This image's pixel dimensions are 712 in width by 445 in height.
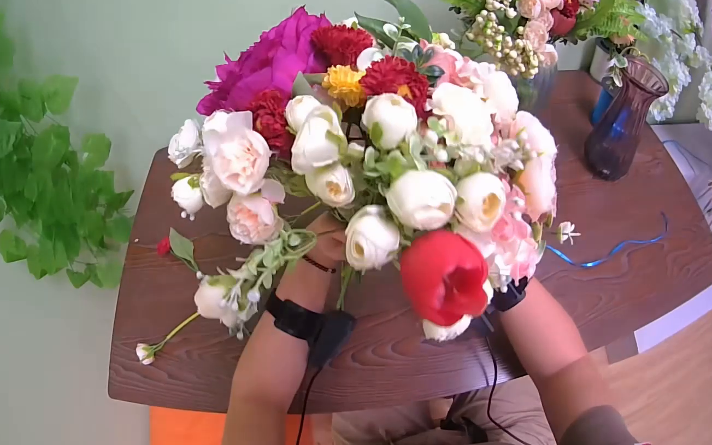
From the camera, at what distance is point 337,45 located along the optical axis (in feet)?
0.62

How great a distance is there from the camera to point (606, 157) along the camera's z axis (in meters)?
0.47

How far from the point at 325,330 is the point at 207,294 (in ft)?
0.72

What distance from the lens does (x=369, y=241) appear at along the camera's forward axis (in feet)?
0.46

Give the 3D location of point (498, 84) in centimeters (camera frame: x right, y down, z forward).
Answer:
(8.4, -7.9, 17.3)

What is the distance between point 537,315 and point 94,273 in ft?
2.79

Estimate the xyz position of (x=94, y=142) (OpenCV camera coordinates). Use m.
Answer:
(-0.557, -0.166, 0.545)

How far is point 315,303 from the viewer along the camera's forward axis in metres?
0.37

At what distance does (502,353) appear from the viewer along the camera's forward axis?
1.212ft

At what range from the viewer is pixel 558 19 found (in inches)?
12.33

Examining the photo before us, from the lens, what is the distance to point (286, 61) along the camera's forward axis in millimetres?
199

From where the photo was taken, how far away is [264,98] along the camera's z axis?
0.614ft

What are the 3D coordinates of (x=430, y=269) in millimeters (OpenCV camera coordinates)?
(28, 18, 125)

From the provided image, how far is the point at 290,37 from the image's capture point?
198 mm

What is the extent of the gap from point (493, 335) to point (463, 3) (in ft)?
1.34
